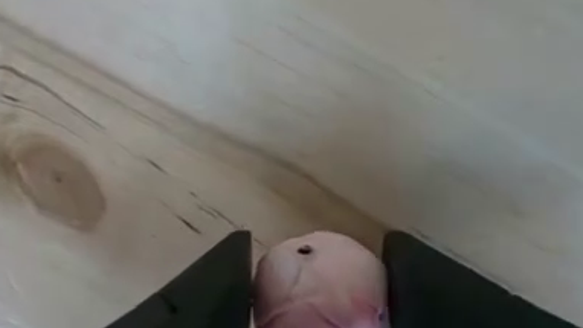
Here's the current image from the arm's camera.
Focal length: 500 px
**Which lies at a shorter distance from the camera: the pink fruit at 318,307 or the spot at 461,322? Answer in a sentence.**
The pink fruit at 318,307 and the spot at 461,322 differ in depth, and the closer of them is the spot at 461,322.

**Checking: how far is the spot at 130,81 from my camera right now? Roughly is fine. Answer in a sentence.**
The camera sees the spot at 130,81 at a depth of 4 inches.

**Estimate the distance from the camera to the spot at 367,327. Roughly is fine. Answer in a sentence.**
The range from the camera to the spot at 367,327 is 4 inches.

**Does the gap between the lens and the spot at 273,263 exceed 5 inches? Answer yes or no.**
no

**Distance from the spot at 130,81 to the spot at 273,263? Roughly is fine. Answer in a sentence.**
The distance separating the spot at 273,263 and the spot at 130,81 is roughly 2 inches.

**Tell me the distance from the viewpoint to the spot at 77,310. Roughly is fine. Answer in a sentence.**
The camera is separated from the spot at 77,310 by 4 inches.

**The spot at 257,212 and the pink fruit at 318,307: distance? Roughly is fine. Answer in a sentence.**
Measured in 3D, the distance from the spot at 257,212 to the pink fruit at 318,307 is 1 inch.

